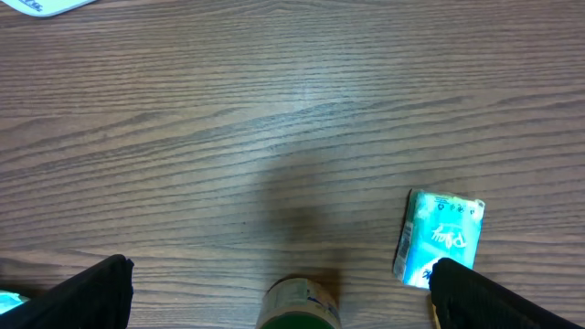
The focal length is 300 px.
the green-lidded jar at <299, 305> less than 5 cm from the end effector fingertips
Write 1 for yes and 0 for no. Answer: 0
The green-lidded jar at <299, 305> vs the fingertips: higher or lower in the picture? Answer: In the picture, the green-lidded jar at <299, 305> appears lower than the fingertips.
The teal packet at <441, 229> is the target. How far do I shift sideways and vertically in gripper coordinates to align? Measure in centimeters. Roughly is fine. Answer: The gripper should go 11 cm right and 7 cm down.
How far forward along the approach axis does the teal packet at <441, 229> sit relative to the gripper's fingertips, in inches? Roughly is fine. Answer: 4 in ahead.
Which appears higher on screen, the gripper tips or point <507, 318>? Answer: In the picture, the gripper tips appear higher than point <507, 318>.
